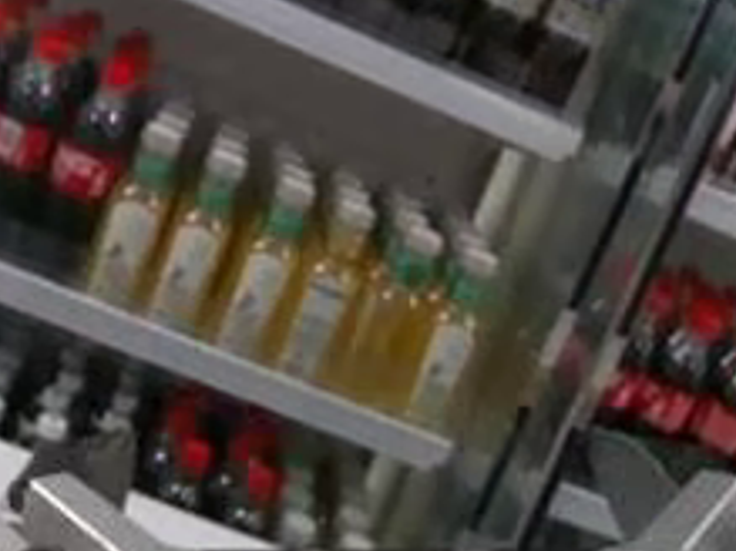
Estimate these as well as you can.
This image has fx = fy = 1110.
[request] From the camera's viewpoint, is pixel (48, 344) closer in than pixel (263, 381)?
A: Yes
B: No
[reply] B
[request] From the camera's viewpoint, is pixel (374, 166) closer in than pixel (62, 142)?
A: No
B: Yes
[reply] A
[request] Pixel (62, 142) from pixel (48, 344), distance?
A: 163.0 centimeters
B: 32.5 centimeters
C: 55.7 centimeters
D: 95.3 centimeters
[reply] B
[request] How far would I have to move to get from pixel (263, 381) to pixel (374, 166) in a straight line?
A: 42.3 centimeters
B: 19.7 centimeters
[reply] A
